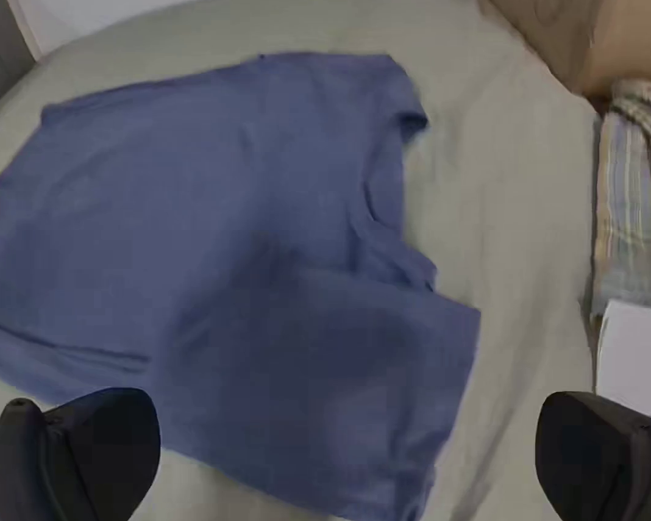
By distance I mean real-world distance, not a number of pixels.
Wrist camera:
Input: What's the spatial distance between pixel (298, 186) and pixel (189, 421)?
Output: About 22.1 cm.
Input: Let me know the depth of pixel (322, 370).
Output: About 22.7 cm.
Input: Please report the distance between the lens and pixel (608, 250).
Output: About 24.1 cm.
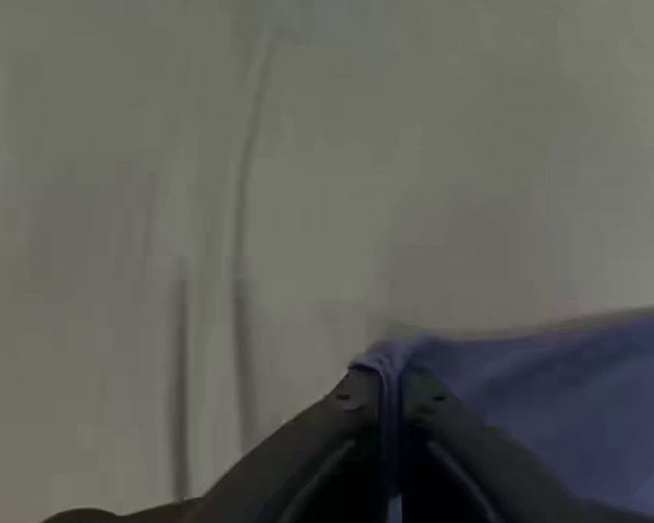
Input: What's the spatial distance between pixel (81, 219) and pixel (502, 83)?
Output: About 22.2 cm.
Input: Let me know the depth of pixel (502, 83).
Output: About 20.5 cm.
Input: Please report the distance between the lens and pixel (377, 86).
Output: About 20.1 cm.
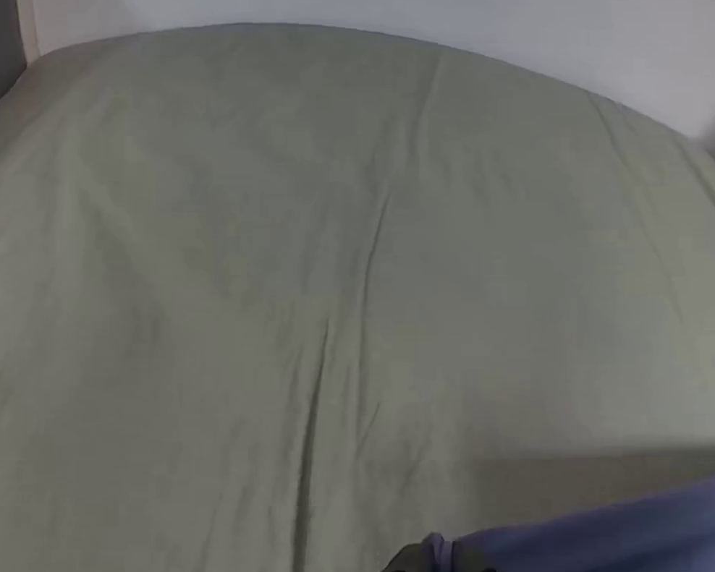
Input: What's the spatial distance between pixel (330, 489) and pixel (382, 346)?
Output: About 8.5 cm.
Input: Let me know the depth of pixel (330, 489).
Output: About 17.4 cm.
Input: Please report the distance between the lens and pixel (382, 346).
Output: About 22.8 cm.
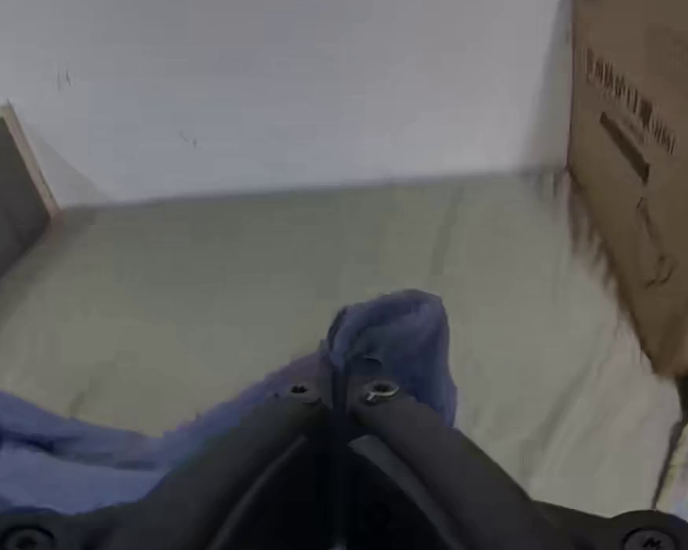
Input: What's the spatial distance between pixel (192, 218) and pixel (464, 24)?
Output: About 77.8 cm.
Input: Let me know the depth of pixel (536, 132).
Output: About 91.4 cm.
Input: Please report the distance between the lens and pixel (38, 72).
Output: About 95.7 cm.
